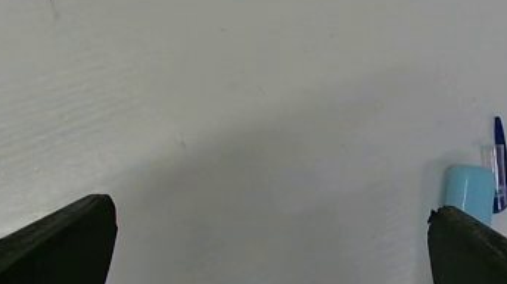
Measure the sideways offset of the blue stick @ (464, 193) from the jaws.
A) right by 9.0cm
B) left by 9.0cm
A) right by 9.0cm
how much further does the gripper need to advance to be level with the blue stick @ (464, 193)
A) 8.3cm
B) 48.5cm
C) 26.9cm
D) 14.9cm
A) 8.3cm
